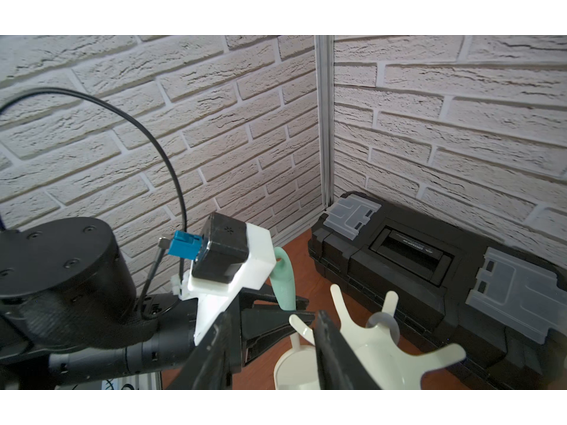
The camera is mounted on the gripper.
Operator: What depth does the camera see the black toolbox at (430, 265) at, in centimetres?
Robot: 37.0 cm
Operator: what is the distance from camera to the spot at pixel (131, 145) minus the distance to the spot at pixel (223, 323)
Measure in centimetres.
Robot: 33.0 cm
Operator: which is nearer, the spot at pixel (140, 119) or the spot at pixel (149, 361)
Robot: the spot at pixel (149, 361)
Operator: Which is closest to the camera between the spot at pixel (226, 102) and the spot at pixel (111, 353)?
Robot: the spot at pixel (111, 353)
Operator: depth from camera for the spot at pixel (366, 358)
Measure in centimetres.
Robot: 12.3 cm
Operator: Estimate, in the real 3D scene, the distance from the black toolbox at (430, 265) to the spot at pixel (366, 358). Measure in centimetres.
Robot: 34.0 cm
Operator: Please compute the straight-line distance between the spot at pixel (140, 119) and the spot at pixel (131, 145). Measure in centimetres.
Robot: 5.4 cm
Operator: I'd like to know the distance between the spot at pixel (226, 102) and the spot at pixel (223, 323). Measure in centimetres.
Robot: 48.6 cm
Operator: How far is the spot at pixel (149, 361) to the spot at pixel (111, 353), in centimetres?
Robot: 2.8 cm
